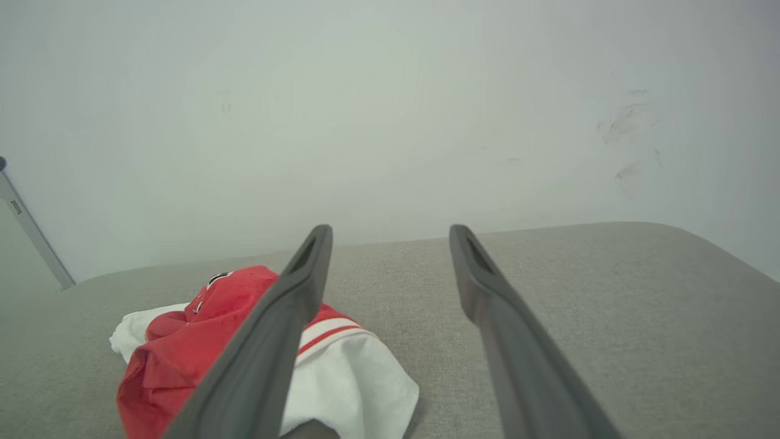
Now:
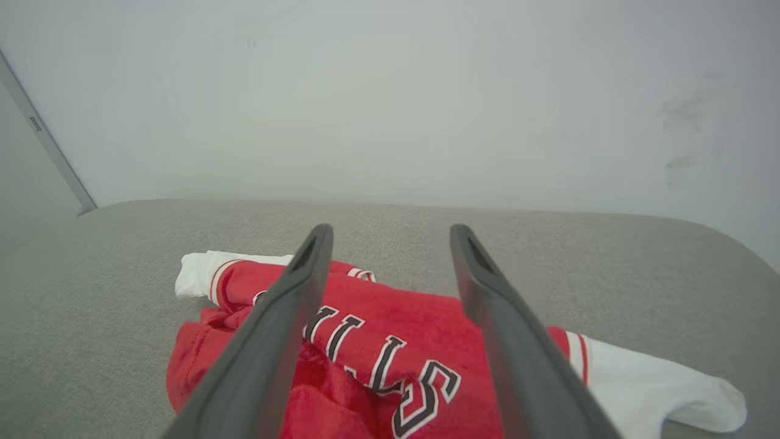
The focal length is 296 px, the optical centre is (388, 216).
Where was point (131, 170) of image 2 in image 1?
[112, 243]
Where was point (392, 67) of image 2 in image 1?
[355, 120]
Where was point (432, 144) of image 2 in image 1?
[402, 183]
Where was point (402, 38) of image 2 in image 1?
[361, 95]
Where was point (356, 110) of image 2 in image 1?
[328, 161]
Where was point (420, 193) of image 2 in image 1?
[397, 231]
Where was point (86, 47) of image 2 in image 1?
[69, 130]
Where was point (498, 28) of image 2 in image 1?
[442, 78]
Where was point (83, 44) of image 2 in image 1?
[66, 127]
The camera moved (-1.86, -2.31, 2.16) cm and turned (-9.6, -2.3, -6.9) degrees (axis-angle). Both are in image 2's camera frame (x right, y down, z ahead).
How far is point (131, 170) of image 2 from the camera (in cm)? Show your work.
In image 1: (112, 243)
Lens distortion: too large to triangulate
Estimated depth ~ 75.8 cm
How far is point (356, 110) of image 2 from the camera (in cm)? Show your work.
In image 1: (328, 161)
Lens distortion: small
Without the rotation = (328, 161) rotated by (9.6, 2.3, 6.9) degrees = (348, 102)
Parallax in x = 348 - 356 = -8 px, too small to triangulate
Estimated depth ~ 55.3 cm
